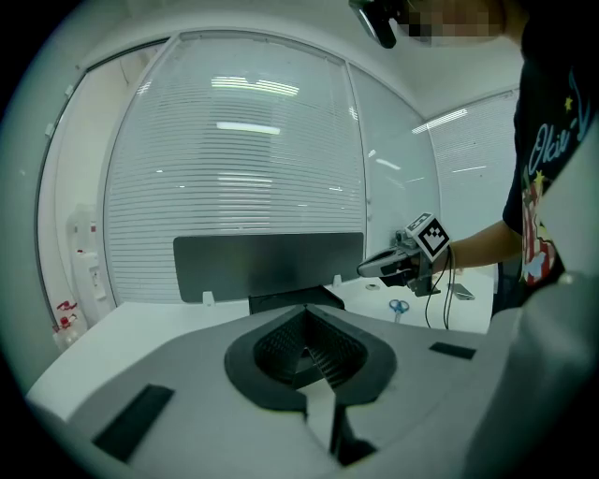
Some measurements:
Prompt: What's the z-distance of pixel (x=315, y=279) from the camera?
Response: 59.0 cm

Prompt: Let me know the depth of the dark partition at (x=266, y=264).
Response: 50.4 cm

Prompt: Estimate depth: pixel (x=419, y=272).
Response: 21.1 cm

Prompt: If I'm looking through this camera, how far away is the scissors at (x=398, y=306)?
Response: 41.0 cm

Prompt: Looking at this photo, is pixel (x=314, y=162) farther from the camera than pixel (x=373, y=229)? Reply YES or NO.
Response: NO

